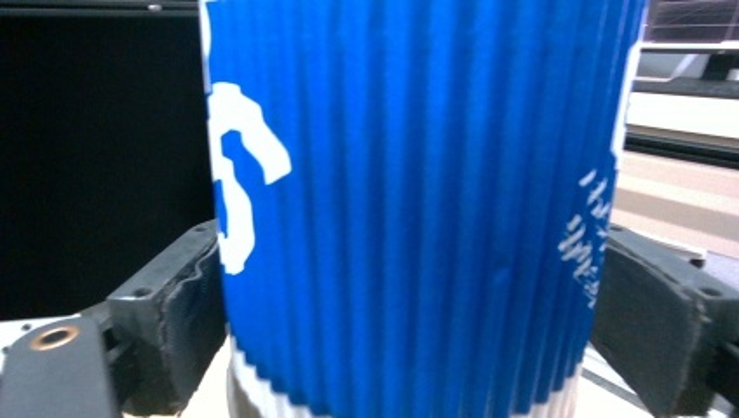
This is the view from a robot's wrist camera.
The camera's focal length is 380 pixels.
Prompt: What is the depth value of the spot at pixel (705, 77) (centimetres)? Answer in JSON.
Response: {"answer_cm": 141.3}

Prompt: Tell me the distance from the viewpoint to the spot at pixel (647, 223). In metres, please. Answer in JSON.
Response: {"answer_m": 1.249}

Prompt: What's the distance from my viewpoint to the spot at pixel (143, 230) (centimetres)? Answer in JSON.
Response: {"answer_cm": 117.1}

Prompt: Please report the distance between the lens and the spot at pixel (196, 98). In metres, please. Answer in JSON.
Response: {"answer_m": 1.148}

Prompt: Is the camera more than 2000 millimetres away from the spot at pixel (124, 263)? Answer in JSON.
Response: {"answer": false}

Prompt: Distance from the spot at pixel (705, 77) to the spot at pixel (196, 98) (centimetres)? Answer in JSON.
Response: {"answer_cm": 181.4}

